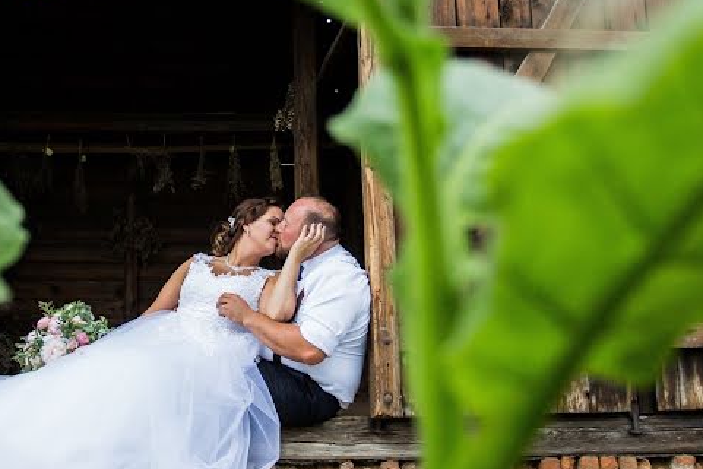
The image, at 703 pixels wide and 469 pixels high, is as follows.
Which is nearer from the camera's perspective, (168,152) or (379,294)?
(379,294)

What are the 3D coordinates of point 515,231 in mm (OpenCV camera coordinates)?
(47, -1, 263)

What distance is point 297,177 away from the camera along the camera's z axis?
7.60 meters

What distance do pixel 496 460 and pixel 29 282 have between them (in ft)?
34.0

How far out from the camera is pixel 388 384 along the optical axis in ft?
14.6

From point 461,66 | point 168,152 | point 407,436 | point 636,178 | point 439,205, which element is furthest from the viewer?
point 168,152

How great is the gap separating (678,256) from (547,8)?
15.6 ft

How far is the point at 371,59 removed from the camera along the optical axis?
181 inches

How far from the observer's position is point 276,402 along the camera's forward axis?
172 inches

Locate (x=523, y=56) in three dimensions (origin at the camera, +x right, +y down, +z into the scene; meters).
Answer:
(0.88, -0.92, 4.71)

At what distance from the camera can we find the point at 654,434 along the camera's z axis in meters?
4.62

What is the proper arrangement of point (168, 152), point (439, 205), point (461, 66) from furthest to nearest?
point (168, 152), point (461, 66), point (439, 205)

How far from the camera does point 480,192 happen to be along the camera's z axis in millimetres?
346

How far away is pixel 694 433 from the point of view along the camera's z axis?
4653mm

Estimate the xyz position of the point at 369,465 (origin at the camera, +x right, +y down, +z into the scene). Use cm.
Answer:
(8, 116, 450)

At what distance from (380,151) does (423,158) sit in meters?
0.11

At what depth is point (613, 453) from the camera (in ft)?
15.1

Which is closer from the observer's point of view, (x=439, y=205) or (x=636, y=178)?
(x=636, y=178)

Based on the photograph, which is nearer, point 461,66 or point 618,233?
point 618,233

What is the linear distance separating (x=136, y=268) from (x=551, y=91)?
395 inches

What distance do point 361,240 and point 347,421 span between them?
20.4 feet

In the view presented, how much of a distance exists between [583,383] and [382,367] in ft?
3.32

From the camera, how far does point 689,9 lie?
0.70 ft
